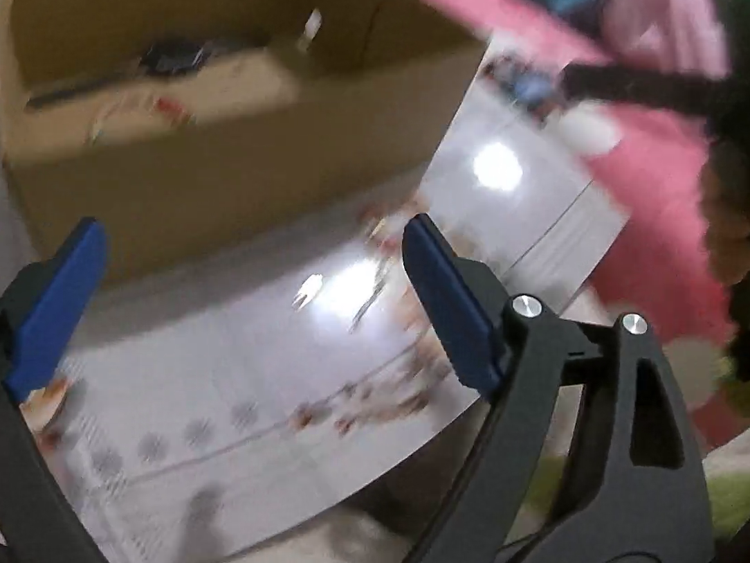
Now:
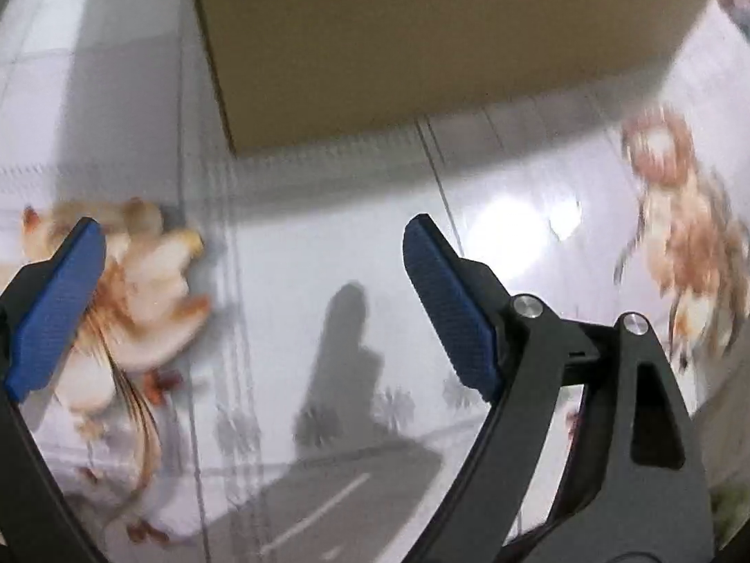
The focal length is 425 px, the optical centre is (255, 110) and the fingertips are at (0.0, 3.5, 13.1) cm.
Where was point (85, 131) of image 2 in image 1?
out of view
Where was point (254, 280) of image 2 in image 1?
[90, 368]
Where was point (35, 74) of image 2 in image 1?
out of view
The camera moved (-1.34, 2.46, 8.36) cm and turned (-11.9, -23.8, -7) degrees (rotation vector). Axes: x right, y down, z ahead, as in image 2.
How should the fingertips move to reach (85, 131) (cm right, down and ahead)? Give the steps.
In image 1: out of view, so can't triangulate
Depth by eye ≈ 18.1 cm
Right of the camera ≈ -7.7 cm
Down from the camera ≈ 0.9 cm
From the fingertips = (right, down, depth) - fingertips = (-7.7, 0.9, 18.1) - (0.0, 3.5, 13.1) = (-7.7, -2.6, 5.0) cm
Between the fingers? no
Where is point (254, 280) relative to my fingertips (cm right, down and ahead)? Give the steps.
In image 1: (90, 368)
Lens distortion: too large to triangulate
Depth by eye ≈ 13.6 cm
Right of the camera ≈ -0.1 cm
Down from the camera ≈ 5.8 cm
From the fingertips = (right, down, depth) - fingertips = (-0.1, 5.8, 13.6) - (0.0, 3.5, 13.1) = (-0.1, 2.3, 0.5) cm
Between the fingers? no
